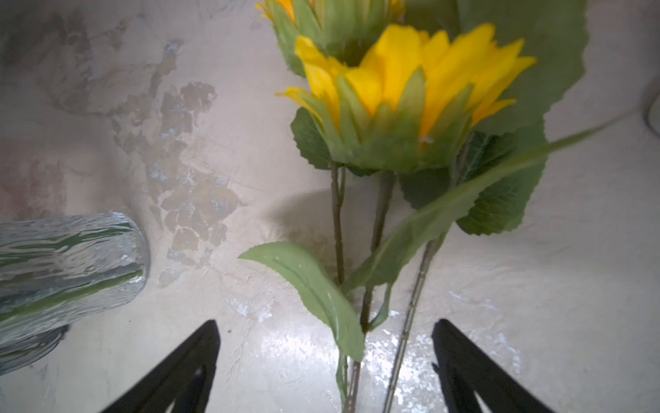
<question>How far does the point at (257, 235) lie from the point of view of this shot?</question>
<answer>That's 181 mm.</answer>
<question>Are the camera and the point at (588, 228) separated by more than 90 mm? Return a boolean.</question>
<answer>true</answer>
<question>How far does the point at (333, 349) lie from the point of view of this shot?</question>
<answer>Approximately 164 mm.</answer>
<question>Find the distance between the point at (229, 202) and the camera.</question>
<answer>The camera is 188 mm from the point at (229, 202).</answer>
